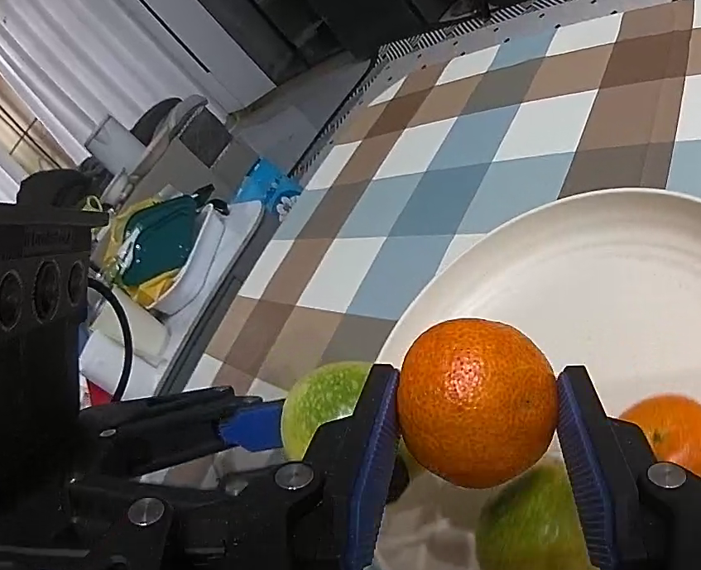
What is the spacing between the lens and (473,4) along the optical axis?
1813mm

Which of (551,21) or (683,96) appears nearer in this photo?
(683,96)

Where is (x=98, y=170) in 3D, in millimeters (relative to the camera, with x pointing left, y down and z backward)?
(1167, -481, -2054)

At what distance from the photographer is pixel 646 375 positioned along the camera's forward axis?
0.560 feet

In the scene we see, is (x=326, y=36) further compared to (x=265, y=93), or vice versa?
(x=265, y=93)

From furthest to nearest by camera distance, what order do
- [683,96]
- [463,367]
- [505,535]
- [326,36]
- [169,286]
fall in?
[326,36], [169,286], [683,96], [505,535], [463,367]

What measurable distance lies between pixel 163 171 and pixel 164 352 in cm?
72.6

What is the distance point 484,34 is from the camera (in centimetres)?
160.2

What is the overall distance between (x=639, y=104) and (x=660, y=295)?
0.153 metres

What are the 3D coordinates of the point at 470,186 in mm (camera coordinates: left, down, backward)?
(-80, -67, -332)

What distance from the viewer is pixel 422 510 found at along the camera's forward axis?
0.660 ft

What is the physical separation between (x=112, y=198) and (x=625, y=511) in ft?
5.272

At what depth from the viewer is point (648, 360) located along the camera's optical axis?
17.3 cm

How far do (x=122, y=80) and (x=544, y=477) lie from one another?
12.023ft

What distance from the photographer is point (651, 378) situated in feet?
0.554

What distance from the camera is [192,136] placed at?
176.7 cm

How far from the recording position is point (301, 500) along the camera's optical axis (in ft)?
0.252
